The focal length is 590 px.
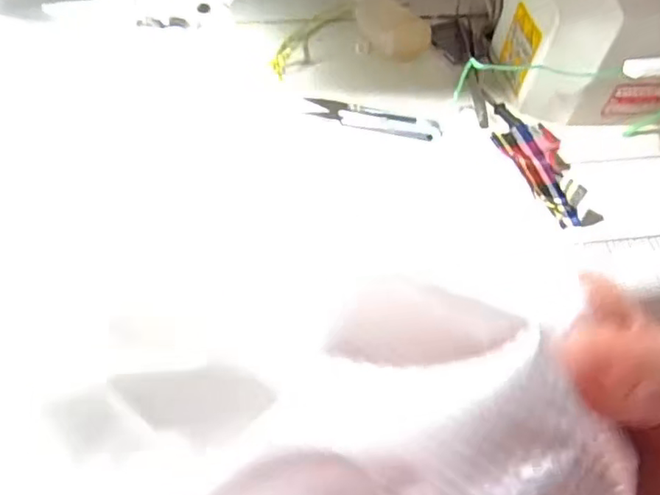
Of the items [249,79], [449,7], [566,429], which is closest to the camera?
[566,429]

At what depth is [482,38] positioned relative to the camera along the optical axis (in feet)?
1.581

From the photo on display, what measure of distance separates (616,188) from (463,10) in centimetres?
19.9

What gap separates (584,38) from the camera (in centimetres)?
37.6

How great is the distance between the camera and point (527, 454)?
121 millimetres

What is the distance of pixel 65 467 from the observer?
23.7 centimetres

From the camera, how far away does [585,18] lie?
36.6cm

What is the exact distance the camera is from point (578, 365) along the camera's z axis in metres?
0.122

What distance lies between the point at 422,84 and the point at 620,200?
167mm

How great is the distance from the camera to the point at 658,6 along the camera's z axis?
1.166 feet

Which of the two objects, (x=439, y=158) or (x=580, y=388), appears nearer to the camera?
(x=580, y=388)

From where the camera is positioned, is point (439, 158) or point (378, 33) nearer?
point (439, 158)

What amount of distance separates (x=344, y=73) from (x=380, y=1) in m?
0.078

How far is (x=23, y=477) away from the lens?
0.760 feet

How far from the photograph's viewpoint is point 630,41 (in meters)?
0.371

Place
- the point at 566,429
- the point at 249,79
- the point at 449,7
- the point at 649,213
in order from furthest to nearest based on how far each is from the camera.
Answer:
1. the point at 449,7
2. the point at 249,79
3. the point at 649,213
4. the point at 566,429

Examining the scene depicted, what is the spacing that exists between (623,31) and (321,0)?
0.230 metres

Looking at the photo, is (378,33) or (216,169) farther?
(378,33)

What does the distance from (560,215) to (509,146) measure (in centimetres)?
6.5

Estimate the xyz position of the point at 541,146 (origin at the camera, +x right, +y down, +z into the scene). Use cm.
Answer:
(14.5, -6.9, 40.2)

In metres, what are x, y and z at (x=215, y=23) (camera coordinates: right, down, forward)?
(-0.087, -0.171, 0.448)

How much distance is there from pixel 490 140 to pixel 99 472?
32.1cm

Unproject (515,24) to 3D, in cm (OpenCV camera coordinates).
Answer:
(13.4, -16.1, 42.3)
